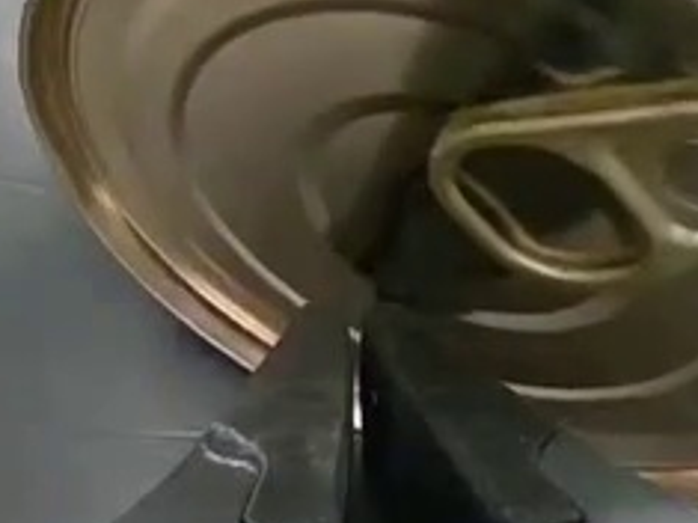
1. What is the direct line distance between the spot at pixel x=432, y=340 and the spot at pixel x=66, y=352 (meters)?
roughly 0.062 meters
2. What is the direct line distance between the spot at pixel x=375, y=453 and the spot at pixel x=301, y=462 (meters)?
roughly 0.024 meters
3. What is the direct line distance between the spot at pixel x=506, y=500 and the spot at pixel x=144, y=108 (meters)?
roughly 0.062 meters
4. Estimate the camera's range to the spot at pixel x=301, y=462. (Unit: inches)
roughly 2.8 inches
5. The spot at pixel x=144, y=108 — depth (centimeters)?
roughly 10.6 centimeters
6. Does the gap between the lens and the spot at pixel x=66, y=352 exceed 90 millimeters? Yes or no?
yes
